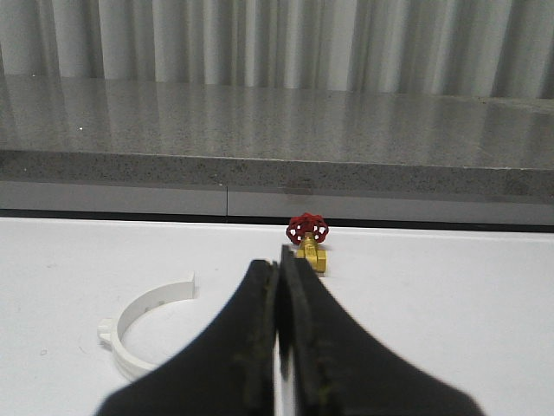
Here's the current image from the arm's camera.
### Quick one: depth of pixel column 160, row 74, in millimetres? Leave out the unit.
1114

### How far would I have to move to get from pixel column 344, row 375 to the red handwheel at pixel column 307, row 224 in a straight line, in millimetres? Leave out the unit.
457

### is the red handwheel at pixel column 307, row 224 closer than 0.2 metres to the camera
No

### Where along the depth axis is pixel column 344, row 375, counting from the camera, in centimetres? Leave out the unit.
6.5

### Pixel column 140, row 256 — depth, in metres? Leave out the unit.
0.507

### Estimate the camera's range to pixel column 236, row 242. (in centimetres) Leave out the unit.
54.6

